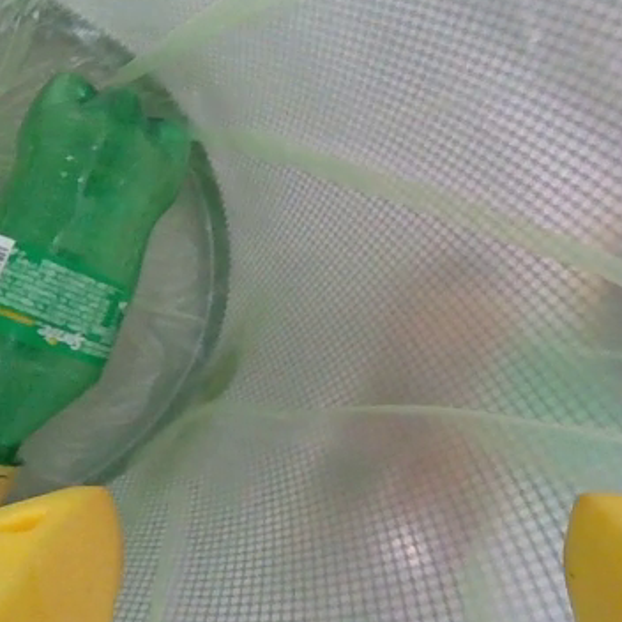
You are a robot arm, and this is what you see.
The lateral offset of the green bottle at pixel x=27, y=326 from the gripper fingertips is 4.1 inches left.
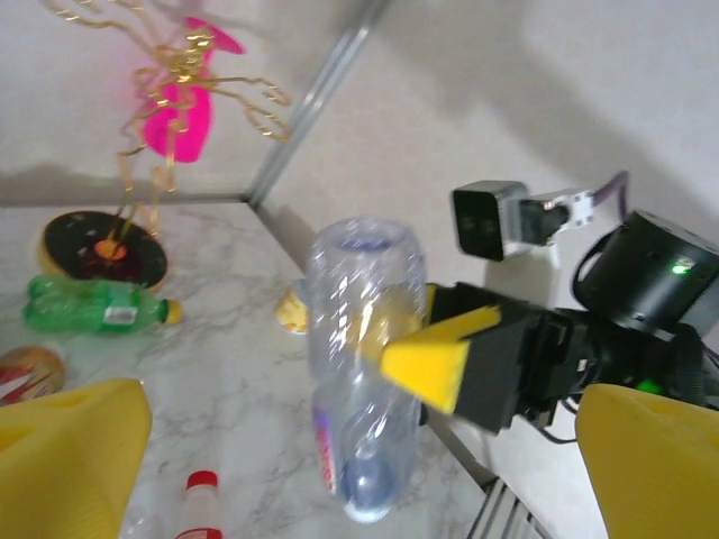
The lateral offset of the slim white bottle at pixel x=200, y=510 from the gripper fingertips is 6.0 inches left.
